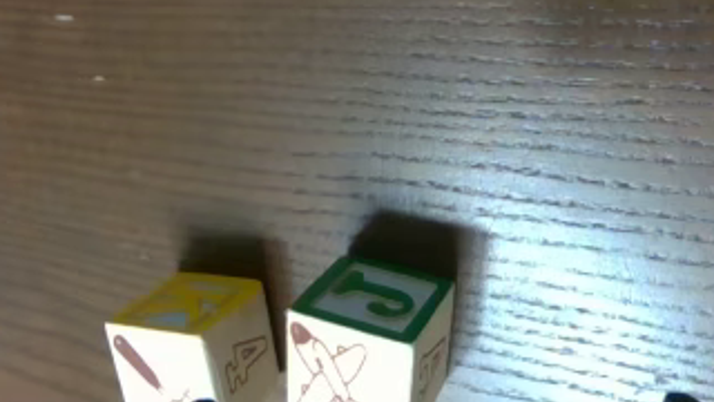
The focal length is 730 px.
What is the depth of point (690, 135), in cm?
14.1
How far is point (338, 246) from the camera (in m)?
0.181
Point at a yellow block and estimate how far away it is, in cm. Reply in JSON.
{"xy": [193, 356], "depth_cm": 17.1}
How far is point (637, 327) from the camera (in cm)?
15.9
